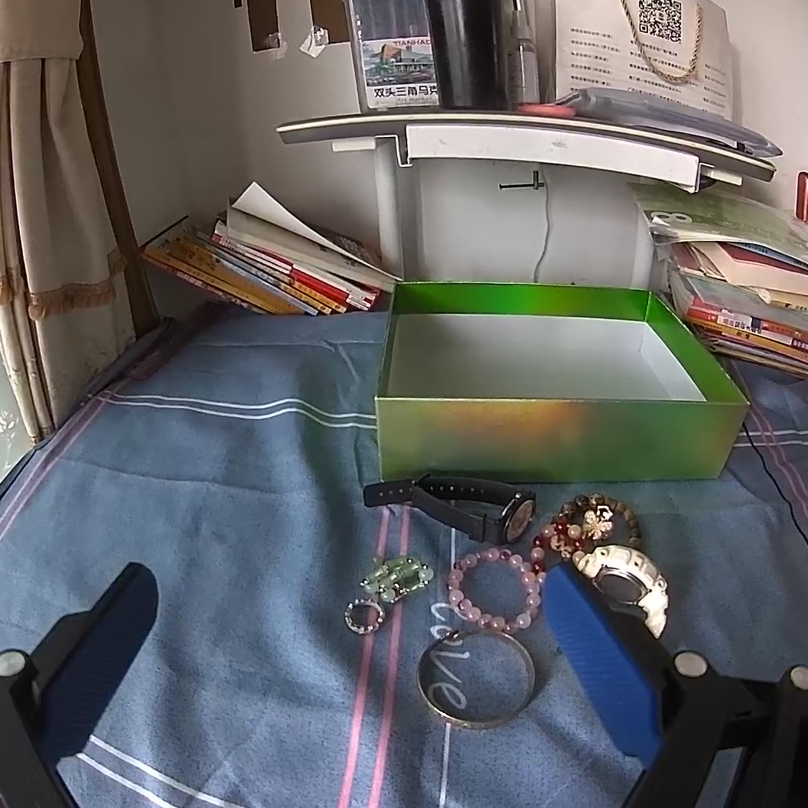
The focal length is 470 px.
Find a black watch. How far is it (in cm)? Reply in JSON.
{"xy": [431, 492], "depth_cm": 31.1}
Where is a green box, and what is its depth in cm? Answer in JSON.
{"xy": [507, 382], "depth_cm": 41.2}
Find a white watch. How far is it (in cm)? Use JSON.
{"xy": [626, 575], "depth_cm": 21.1}
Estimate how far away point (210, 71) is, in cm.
50.6
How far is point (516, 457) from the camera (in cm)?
30.1
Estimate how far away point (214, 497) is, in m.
0.337
